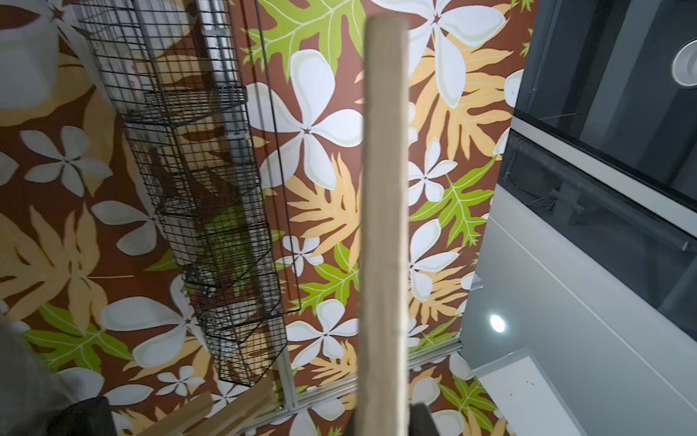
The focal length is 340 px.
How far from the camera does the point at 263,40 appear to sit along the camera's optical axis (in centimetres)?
50.7

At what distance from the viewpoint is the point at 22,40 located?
1.492ft

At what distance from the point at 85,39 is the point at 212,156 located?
0.19m

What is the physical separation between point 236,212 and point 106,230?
0.637 feet

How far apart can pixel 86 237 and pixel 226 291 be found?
0.760 ft

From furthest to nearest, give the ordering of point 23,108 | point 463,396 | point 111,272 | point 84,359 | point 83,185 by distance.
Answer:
point 463,396 → point 84,359 → point 111,272 → point 83,185 → point 23,108

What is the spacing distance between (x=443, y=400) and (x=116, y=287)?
0.84 metres

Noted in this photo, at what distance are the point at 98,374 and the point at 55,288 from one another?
215mm

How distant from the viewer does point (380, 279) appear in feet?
0.21

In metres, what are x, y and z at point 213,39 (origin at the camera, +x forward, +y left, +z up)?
(0.473, 0.171, 0.216)

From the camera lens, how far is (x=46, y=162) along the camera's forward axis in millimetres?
524

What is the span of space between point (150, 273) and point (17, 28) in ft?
1.19

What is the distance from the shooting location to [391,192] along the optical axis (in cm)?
6.7

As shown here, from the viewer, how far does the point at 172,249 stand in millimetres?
639

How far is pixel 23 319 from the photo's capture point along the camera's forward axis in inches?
24.60

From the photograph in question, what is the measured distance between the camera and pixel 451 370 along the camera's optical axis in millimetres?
1023

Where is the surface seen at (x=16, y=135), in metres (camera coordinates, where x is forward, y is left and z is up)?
(0.499, 0.427, 0.099)

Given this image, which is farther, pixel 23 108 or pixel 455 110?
pixel 455 110

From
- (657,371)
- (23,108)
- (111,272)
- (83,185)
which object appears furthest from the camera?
(657,371)

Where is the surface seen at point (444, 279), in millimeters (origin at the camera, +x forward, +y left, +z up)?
(906, -271, -161)

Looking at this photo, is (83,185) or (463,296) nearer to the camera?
(83,185)

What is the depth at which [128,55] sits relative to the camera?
0.48m
